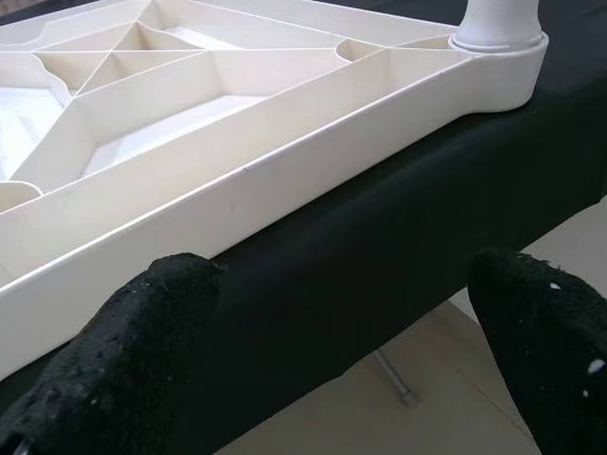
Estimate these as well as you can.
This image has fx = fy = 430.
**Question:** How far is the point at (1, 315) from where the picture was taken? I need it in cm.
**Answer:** The depth is 14.3 cm.

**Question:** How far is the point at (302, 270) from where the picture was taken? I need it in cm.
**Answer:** The depth is 19.8 cm.

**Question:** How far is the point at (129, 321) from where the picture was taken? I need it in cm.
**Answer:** The depth is 6.6 cm.

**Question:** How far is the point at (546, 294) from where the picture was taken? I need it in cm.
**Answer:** The depth is 7.4 cm.

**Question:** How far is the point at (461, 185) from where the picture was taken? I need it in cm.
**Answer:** The depth is 23.6 cm.

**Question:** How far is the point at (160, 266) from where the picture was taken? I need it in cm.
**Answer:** The depth is 8.9 cm.

